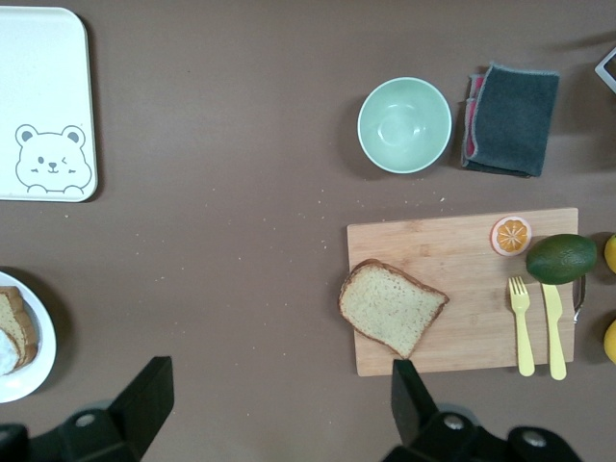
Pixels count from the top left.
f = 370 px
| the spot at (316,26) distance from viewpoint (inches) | 20.1 |
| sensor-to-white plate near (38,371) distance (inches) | 22.9 |
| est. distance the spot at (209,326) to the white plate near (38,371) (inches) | 10.9 |
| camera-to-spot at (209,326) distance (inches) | 23.2 |
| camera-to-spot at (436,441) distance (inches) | 3.8 |
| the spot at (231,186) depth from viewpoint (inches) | 21.7 |
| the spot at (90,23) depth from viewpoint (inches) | 20.5 |
